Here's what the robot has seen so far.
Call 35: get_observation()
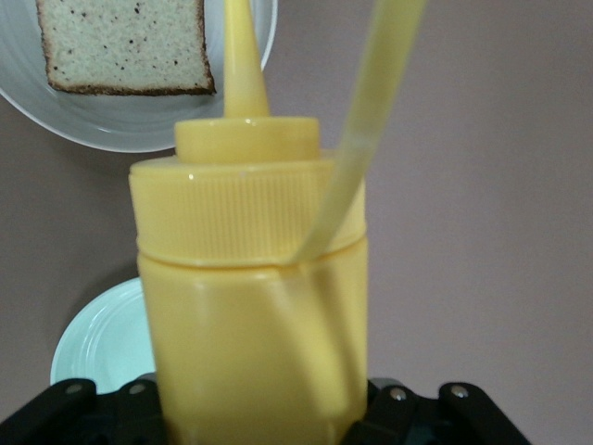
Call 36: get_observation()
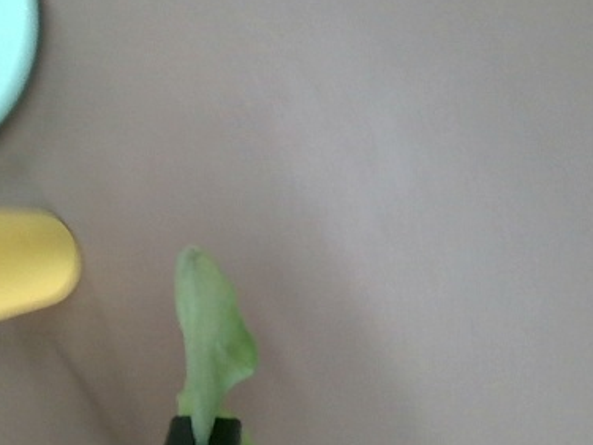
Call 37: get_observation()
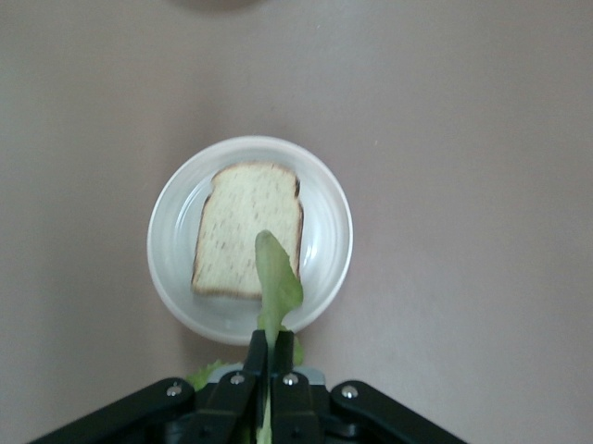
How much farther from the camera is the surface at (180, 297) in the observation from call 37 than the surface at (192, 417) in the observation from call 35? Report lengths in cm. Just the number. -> 25.4
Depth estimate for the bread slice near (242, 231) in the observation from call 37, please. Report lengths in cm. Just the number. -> 36.0
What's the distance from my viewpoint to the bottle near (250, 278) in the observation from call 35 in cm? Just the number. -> 7.3
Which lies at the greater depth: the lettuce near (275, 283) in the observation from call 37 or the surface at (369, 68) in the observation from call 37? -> surface at (369, 68) in the observation from call 37
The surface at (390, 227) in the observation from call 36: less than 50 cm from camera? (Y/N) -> Y
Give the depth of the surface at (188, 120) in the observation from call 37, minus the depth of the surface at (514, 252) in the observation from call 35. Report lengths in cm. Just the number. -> 6.5
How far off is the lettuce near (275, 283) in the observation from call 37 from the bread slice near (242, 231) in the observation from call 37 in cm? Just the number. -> 19.1
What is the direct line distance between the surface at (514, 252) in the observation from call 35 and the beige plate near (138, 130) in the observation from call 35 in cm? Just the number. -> 34.1
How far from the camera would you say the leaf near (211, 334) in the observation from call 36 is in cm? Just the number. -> 17.3
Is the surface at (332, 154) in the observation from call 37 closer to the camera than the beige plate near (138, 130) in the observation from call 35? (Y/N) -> N
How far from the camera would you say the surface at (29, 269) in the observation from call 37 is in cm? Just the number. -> 37.8
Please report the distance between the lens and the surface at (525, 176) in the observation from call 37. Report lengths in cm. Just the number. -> 36.1
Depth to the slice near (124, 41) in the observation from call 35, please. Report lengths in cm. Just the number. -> 24.5
